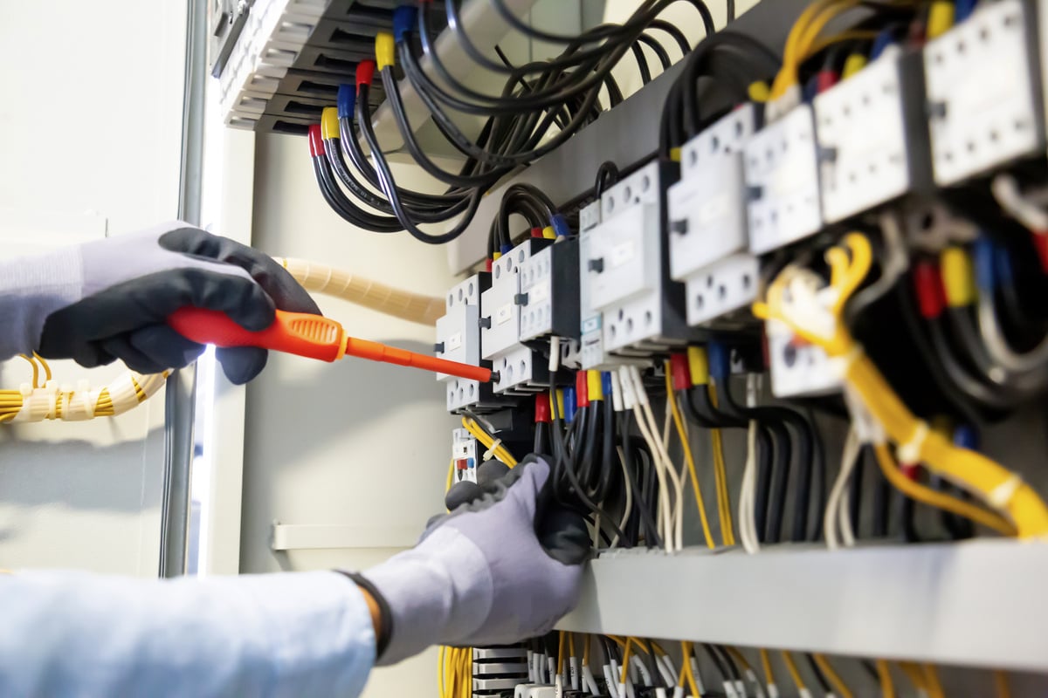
| distance from camera to the yellow wire at (686, 453) | 29 inches |
| farther from lens, the orange screwdriver at (309, 339) or the beige conduit tube at (363, 291) | the beige conduit tube |
| nearer the camera, point (996, 249) or the black and grey work glove at (159, 291) | point (996, 249) |
| range to point (181, 99) | 42 inches |
| range the beige conduit tube at (363, 291) to the yellow wire at (686, 453) | 14 inches |
| depth to point (810, 311) | 24 inches |
| the orange screwdriver at (309, 339)–the black and grey work glove at (159, 291) distance | 3 inches |
